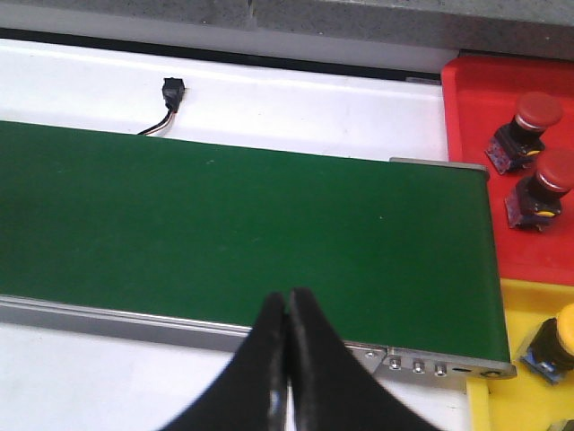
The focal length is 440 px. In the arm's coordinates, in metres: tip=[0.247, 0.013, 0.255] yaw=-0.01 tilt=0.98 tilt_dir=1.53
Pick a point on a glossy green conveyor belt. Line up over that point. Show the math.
Glossy green conveyor belt: pixel (120, 222)
Going straight down, the gripper lands: below the picture
Offset right in the picture ≈ -0.120 m
Offset up in the picture ≈ 0.139 m
Picture right, in the arm's axes = (cos(yaw), sin(yaw)) = (cos(-0.01), sin(-0.01)) = (1.000, -0.010)
Picture up, in the arm's axes = (-sin(yaw), cos(yaw)) = (0.010, 1.000)
Move = offset right × picture right + offset up × picture up = -0.120 × (1.000, -0.010) + 0.139 × (0.010, 1.000) = (-0.119, 0.140) m
Target = tip + move = (0.247, 0.013) + (-0.119, 0.140) = (0.128, 0.153) m
Length of the move = √((-0.119)² + 0.140²) = 0.184 m
Lined up to begin with (within 0.02 m)? 0.184 ≥ 0.02, so no
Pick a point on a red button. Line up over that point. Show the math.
Red button: pixel (539, 108)
Going straight down, the gripper lands: below the picture
Offset right in the picture ≈ 0.215 m
Offset up in the picture ≈ 0.240 m
Picture right, in the arm's axes = (cos(yaw), sin(yaw)) = (cos(-0.01), sin(-0.01)) = (1.000, -0.010)
Picture up, in the arm's axes = (-sin(yaw), cos(yaw)) = (0.010, 1.000)
Move = offset right × picture right + offset up × picture up = 0.215 × (1.000, -0.010) + 0.240 × (0.010, 1.000) = (0.217, 0.238) m
Target = tip + move = (0.247, 0.013) + (0.217, 0.238) = (0.464, 0.251) m
Length of the move = √(0.217² + 0.238²) = 0.322 m
Lined up to begin with (within 0.02 m)? 0.322 ≥ 0.02, so no
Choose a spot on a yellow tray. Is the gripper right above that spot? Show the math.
Yellow tray: pixel (523, 403)
Going straight down, the gripper lands: below the picture
Offset right in the picture ≈ 0.175 m
Offset up in the picture ≈ 0.028 m
Picture right, in the arm's axes = (cos(yaw), sin(yaw)) = (cos(-0.01), sin(-0.01)) = (1.000, -0.010)
Picture up, in the arm's axes = (-sin(yaw), cos(yaw)) = (0.010, 1.000)
Move = offset right × picture right + offset up × picture up = 0.175 × (1.000, -0.010) + 0.028 × (0.010, 1.000) = (0.175, 0.026) m
Target = tip + move = (0.247, 0.013) + (0.175, 0.026) = (0.422, 0.039) m
Length of the move = √(0.175² + 0.026²) = 0.177 m
Lined up (within 0.02 m)? 0.177 ≥ 0.02, so no
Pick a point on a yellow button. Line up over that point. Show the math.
Yellow button: pixel (565, 318)
Going straight down, the gripper lands: below the picture
Offset right in the picture ≈ 0.179 m
Offset up in the picture ≈ 0.064 m
Picture right, in the arm's axes = (cos(yaw), sin(yaw)) = (cos(-0.01), sin(-0.01)) = (1.000, -0.010)
Picture up, in the arm's axes = (-sin(yaw), cos(yaw)) = (0.010, 1.000)
Move = offset right × picture right + offset up × picture up = 0.179 × (1.000, -0.010) + 0.064 × (0.010, 1.000) = (0.180, 0.062) m
Target = tip + move = (0.247, 0.013) + (0.180, 0.062) = (0.427, 0.075) m
Length of the move = √(0.180² + 0.062²) = 0.190 m
Lined up to begin with (within 0.02 m)? 0.190 ≥ 0.02, so no
